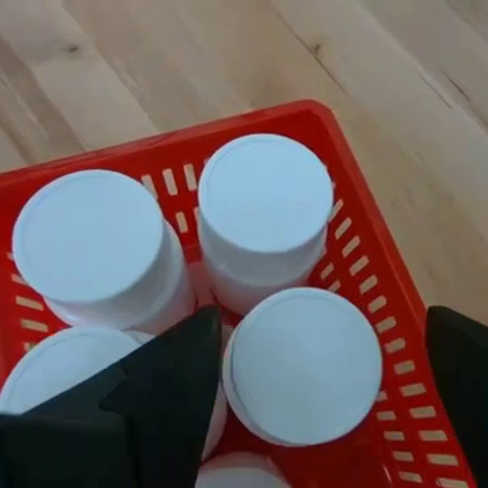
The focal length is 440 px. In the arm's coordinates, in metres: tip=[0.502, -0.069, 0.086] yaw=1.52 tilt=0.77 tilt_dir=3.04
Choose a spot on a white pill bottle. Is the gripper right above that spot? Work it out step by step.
White pill bottle: at (302, 366)
Going straight down, the gripper lands at: (326, 324)
Gap right in the picture ~ -0.006 m
Gap up in the picture ~ -0.010 m
Picture right, in the arm's axes = (cos(yaw), sin(yaw)) = (cos(1.52), sin(1.52)) = (0.051, 0.999)
Picture up, in the arm's axes = (-sin(yaw), cos(yaw)) = (-0.999, 0.051)
Move = gap right * picture right + gap up * picture up = -0.006 * (0.051, 0.999) + (-0.010) * (-0.999, 0.051) = (0.010, -0.007) m
New position = tip + move = (0.502, -0.069) + (0.010, -0.007) = (0.512, -0.076) m
Length of the move = sqrt(0.010**2 + (-0.007)**2) = 0.012 m
Lined up (within 0.02 m)? 0.012 < 0.02, so yes
